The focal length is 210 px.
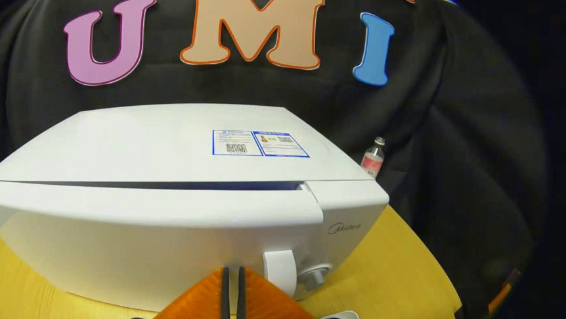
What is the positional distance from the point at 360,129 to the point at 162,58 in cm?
58.0

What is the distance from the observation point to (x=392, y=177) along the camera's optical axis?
786mm

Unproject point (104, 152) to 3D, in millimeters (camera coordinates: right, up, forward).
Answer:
(-143, 11, 125)

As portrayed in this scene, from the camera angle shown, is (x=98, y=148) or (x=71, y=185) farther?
(x=98, y=148)

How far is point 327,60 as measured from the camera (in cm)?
48.5

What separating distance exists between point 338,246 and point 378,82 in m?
0.555

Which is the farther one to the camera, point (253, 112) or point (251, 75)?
point (251, 75)

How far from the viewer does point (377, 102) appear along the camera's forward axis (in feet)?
1.865

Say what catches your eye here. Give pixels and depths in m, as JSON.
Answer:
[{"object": "microwave door", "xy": [155, 230], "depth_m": 0.092}]

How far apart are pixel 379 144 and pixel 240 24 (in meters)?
0.461

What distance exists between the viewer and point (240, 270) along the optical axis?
12.1cm

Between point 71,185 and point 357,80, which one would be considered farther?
point 357,80

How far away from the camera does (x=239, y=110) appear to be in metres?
0.289

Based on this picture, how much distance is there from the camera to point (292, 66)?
0.482 m

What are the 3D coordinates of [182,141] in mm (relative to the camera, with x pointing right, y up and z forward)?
(-86, 20, 166)

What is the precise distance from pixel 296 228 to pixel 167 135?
0.148 metres

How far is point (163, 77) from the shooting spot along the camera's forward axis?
1.363 feet

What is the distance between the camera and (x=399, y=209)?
0.881 meters
